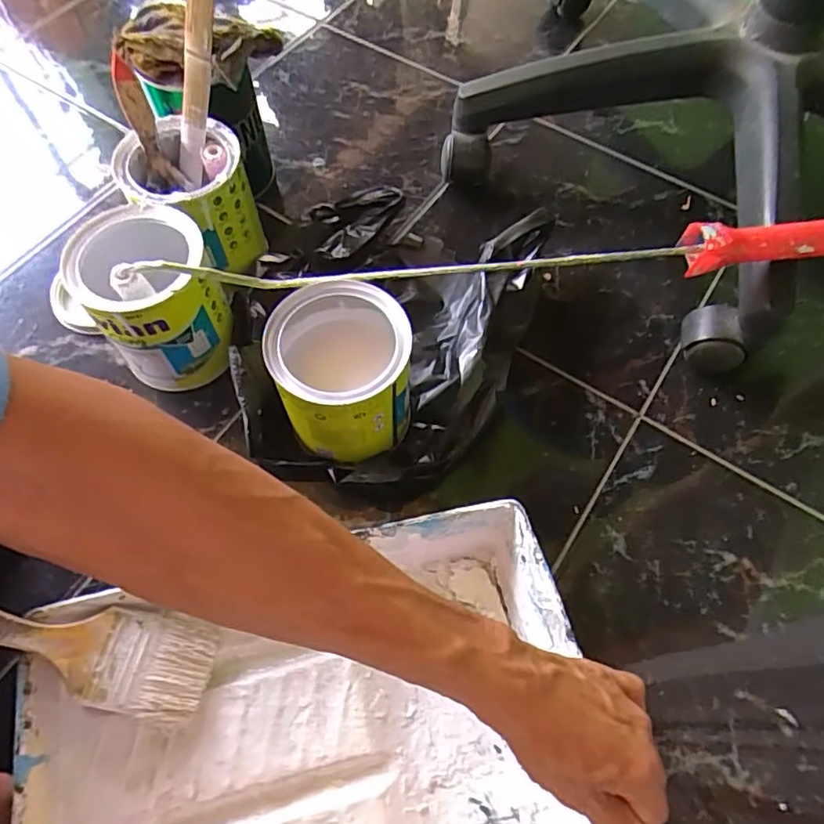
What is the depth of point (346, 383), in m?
0.409
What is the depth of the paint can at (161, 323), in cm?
49.2
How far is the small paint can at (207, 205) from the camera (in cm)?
54.2
